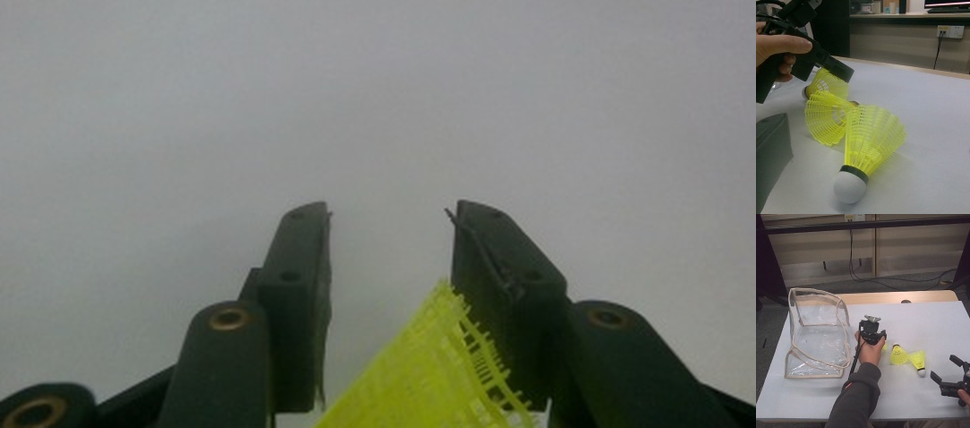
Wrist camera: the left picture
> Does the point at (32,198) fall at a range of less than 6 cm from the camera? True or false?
False
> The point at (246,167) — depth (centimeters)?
About 16.2 cm from the camera.
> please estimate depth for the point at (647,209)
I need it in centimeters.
18.3 cm from the camera.
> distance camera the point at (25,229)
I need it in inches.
Looks like 5.3 in.
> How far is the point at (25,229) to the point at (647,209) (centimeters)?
Somewhere around 21.1 cm.
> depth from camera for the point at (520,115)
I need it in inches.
7.9 in from the camera.
